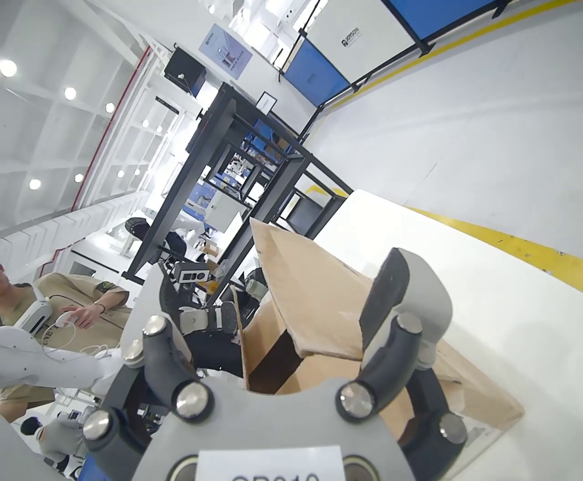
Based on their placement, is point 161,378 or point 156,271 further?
point 156,271

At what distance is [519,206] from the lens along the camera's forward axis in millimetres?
802

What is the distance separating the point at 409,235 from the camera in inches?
16.52

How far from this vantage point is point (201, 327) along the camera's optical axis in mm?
424

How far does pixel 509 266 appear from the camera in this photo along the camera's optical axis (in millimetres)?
260

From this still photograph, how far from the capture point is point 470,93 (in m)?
1.316

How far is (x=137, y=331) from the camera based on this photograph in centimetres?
8.1

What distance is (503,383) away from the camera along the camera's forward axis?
21.3 centimetres

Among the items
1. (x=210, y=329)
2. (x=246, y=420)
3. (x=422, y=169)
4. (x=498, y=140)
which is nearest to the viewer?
(x=246, y=420)

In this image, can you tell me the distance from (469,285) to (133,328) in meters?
0.375

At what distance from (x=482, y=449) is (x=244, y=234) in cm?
91.7

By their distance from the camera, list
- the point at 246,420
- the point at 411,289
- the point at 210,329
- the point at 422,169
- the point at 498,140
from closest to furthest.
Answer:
the point at 246,420 → the point at 411,289 → the point at 210,329 → the point at 498,140 → the point at 422,169

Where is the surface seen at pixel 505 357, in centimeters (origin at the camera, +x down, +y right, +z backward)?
(13.0, 24.2, -22.3)

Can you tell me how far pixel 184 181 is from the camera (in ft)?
2.474

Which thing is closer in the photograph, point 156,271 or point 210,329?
point 156,271

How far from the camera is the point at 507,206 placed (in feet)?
2.766

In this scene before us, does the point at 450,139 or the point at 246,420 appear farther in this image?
the point at 450,139

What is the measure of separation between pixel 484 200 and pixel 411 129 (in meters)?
1.006

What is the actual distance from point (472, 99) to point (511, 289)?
1.661m

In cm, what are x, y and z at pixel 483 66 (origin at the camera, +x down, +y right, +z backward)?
(-116.0, 132.8, -131.9)

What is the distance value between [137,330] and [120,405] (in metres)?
0.025

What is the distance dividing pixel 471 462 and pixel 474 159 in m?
1.341

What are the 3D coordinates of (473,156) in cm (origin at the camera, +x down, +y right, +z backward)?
(-43.4, 98.4, -109.5)
